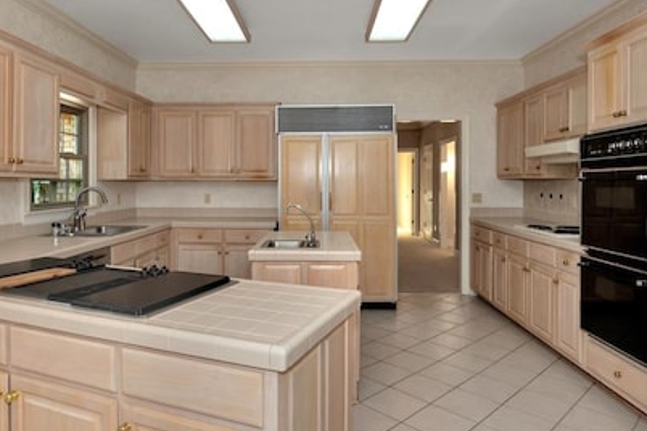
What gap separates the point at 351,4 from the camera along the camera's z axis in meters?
3.40

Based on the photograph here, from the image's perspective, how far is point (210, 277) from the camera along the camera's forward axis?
1754mm

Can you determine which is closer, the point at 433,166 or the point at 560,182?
the point at 560,182

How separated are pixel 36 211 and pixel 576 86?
4412 millimetres

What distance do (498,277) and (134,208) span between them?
4.12 metres

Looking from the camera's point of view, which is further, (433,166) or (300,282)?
(433,166)

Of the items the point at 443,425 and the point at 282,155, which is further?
the point at 282,155

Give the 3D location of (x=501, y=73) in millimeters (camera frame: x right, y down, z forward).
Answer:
(2055, -1669, 5061)

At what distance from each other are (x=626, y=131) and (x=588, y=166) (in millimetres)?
416

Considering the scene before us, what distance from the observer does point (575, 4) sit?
3.52 metres

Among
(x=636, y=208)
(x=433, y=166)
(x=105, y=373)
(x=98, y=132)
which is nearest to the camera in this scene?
(x=105, y=373)

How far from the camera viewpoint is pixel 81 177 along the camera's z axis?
4.11m

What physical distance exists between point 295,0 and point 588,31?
2644mm

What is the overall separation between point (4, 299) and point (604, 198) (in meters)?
3.15

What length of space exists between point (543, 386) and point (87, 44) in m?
4.75

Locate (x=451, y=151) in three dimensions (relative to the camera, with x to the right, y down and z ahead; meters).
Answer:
(2.53, -1.29, 8.74)

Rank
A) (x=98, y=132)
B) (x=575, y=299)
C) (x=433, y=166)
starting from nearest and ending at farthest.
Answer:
1. (x=575, y=299)
2. (x=98, y=132)
3. (x=433, y=166)

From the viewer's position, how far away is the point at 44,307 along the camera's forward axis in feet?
4.66

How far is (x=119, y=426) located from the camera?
51.4 inches

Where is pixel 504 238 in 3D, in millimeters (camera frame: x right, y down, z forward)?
(1723, 211, 4267)

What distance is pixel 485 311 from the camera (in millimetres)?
4692

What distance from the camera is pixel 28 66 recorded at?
260cm

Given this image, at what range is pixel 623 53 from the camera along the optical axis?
259cm
